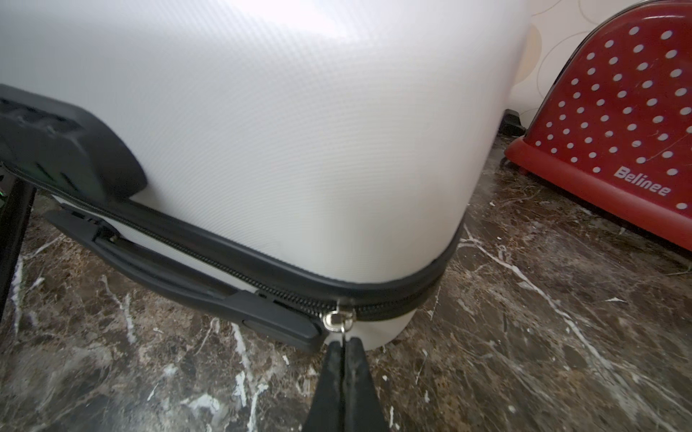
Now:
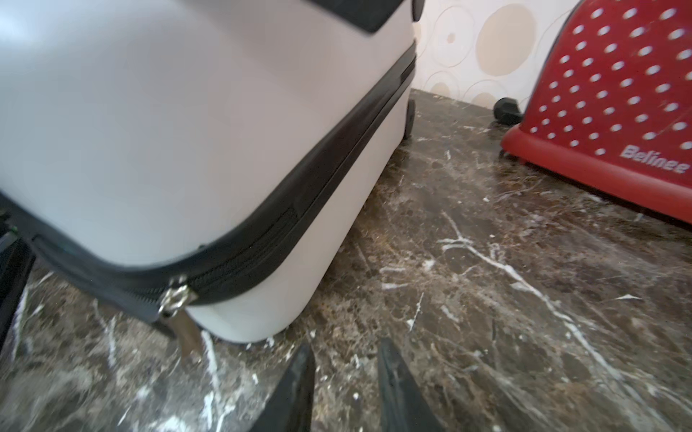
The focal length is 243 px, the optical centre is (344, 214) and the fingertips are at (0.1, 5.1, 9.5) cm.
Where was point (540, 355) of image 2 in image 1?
[545, 347]
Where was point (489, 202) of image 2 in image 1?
[495, 206]
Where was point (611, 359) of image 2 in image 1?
[603, 351]
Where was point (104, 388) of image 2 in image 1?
[126, 365]
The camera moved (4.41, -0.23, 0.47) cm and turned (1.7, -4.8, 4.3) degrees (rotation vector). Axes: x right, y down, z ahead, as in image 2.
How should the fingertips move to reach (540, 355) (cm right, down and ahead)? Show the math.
Same point in image 1: (545, 347)
Lens distortion: small
With the camera's turn undone = (545, 347) rotated by (-1.7, 4.8, -4.3) degrees = (597, 350)
Shift in x = 597 − 540 = 57 px
Pixels from centre = 597 − 344 = 253 px
Depth = (focal length × move right − pixels from centre × move ahead) ÷ shift = (243 × 4.41 − 253 × 0.47) ÷ 57 = (1071.63 − 118.91) ÷ 57 = 952.72 ÷ 57 = 16.7 cm
Right of the camera ≈ 13.5 cm
Down from the camera ≈ 9.1 cm
Offset = (right, down, depth) − fingertips = (13.5, 9.1, 16.7) − (0.1, 5.1, 9.5) = (13.4, 4.0, 7.2) cm
If I closed now, would that point be between the fingertips? no
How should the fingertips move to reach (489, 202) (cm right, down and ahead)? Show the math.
Same point in image 1: (495, 206)
Lens distortion: small
With the camera's turn undone = (495, 206) rotated by (-1.7, 4.8, -4.3) degrees = (524, 200)
Shift in x = 524 − 489 = 35 px
Pixels from centre = 524 − 344 = 180 px
Depth = (focal length × move right − pixels from centre × move ahead) ÷ shift = (243 × 4.41 − 180 × 0.47) ÷ 35 = (1071.63 − 84.6) ÷ 35 = 987.03 ÷ 35 = 28.2 cm
Right of the camera = (x − centre x) × depth ÷ focal length = (489 − 344) × 28.2 ÷ 243 = 16.8 cm
Down from the camera = (y − centre y) × depth ÷ focal length = (202 − 214) × 28.2 ÷ 243 = -1.4 cm
Offset = (right, down, depth) − fingertips = (16.8, -1.4, 28.2) − (0.1, 5.1, 9.5) = (16.7, -6.5, 18.7) cm
If I closed now, would that point be between the fingertips? no
